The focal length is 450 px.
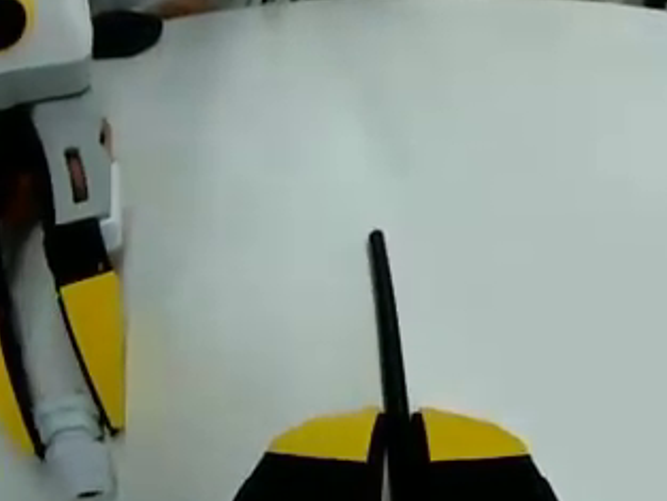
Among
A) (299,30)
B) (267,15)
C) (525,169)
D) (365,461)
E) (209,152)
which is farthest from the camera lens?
(267,15)

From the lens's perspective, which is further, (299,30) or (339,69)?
(299,30)

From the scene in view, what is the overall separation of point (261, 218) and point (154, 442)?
0.107 m

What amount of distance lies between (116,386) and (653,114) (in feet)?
1.168

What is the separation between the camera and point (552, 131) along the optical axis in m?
0.241

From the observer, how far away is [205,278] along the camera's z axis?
17.5 centimetres

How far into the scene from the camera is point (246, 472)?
121 millimetres

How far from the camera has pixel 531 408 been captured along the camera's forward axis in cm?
12.9

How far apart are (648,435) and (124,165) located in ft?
0.898

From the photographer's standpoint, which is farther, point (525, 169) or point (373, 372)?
point (525, 169)

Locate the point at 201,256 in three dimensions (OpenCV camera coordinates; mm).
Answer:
(-55, 3, 183)

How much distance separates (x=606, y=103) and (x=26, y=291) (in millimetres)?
368

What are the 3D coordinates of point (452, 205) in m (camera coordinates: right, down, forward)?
(0.054, -0.020, 0.199)

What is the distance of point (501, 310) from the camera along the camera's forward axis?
157 mm

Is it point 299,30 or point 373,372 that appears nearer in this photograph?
point 373,372

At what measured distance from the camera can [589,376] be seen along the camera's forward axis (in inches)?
5.24

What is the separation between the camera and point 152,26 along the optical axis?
1.203ft

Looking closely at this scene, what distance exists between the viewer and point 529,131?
0.794ft

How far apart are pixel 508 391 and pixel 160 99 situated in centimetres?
28.1

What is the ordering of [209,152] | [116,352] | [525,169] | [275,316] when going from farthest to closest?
[209,152]
[525,169]
[275,316]
[116,352]

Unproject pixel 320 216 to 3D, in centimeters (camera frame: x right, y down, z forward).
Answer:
(-0.6, -1.5, 19.8)

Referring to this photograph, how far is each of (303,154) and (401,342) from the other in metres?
0.120

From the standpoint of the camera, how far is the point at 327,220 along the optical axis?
0.196 metres
